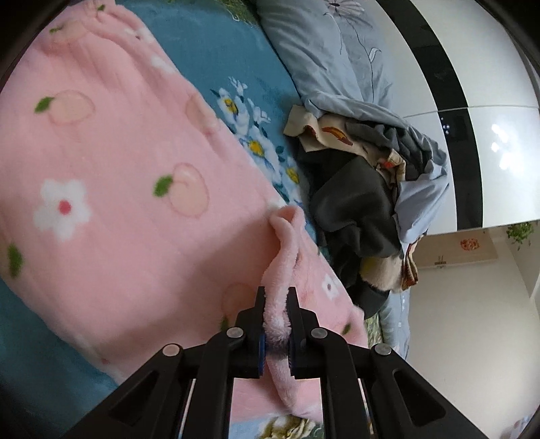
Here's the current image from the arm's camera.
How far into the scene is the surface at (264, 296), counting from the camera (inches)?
4.4 in
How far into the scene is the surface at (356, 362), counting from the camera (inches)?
2.6 in
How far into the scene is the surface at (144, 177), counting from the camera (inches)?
4.0 in
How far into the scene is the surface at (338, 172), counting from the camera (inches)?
10.0 in
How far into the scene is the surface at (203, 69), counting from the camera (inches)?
7.0 in
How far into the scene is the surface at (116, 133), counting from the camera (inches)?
3.4 in
